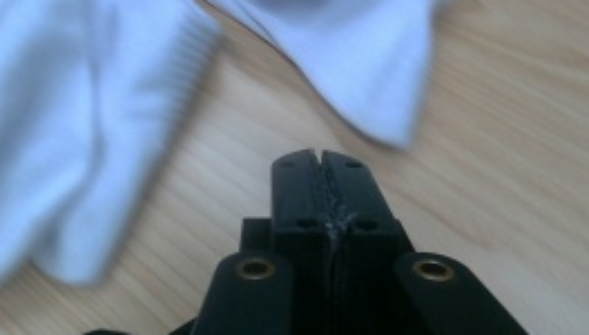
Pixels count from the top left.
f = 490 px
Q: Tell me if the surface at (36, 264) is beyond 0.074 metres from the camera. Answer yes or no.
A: yes
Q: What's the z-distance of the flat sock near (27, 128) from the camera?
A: 15.2 centimetres
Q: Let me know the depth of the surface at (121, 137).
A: 15.6 centimetres
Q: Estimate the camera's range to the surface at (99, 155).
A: 15.1 centimetres
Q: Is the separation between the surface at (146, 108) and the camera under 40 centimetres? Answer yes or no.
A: yes
